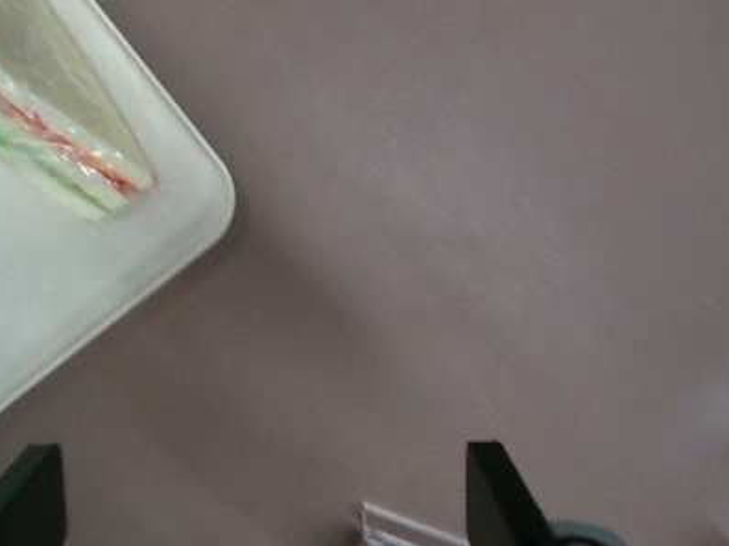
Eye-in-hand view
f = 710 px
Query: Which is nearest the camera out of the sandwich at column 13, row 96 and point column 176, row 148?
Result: The sandwich at column 13, row 96.
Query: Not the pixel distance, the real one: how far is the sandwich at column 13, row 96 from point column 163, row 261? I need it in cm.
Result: 13.4 cm.
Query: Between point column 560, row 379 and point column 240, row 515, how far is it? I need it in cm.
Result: 21.1 cm.
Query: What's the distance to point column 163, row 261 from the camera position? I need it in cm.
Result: 42.0 cm.
